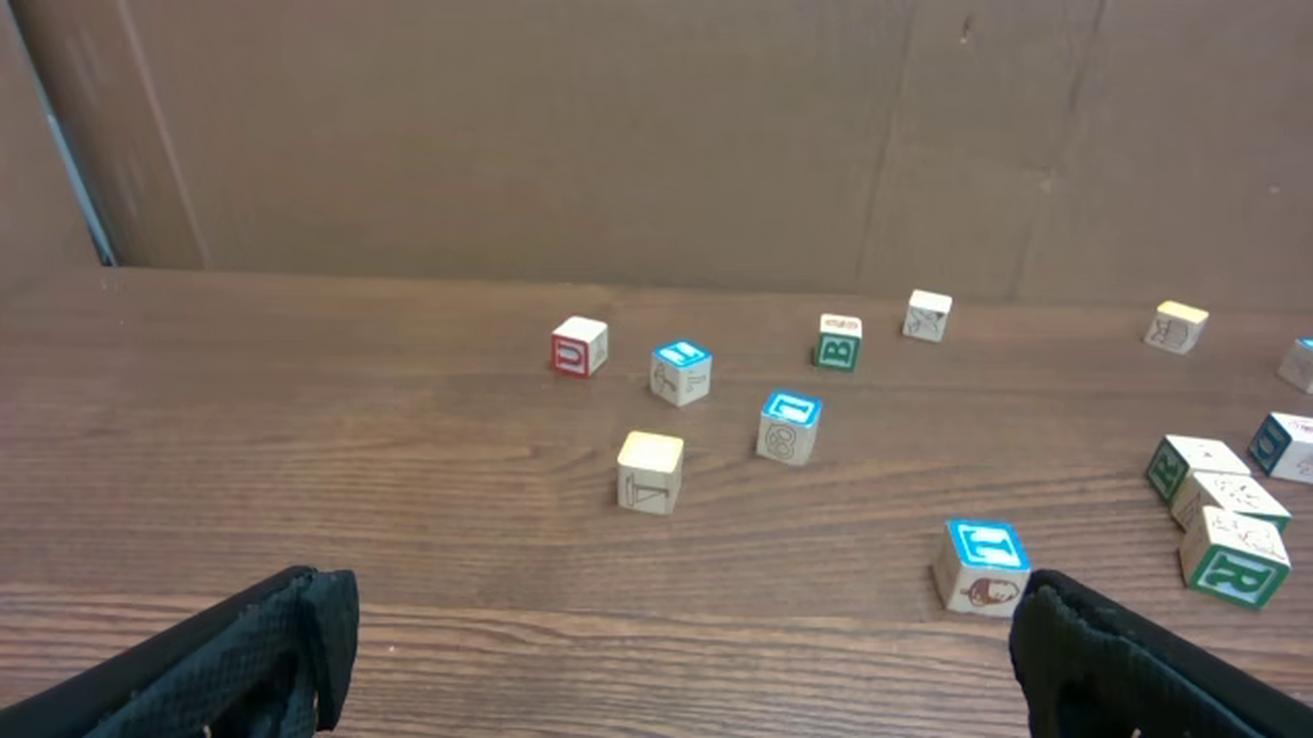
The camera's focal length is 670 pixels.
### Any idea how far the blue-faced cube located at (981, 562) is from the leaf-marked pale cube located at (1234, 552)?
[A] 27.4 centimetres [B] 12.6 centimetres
[B]

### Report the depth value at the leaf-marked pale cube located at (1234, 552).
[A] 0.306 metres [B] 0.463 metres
[A]

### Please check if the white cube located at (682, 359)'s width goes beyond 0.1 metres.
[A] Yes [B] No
[B]

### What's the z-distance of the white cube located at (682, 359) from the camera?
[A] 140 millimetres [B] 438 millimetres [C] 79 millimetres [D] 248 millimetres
[B]

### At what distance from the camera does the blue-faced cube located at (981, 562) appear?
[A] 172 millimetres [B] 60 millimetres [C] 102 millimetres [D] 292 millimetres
[D]

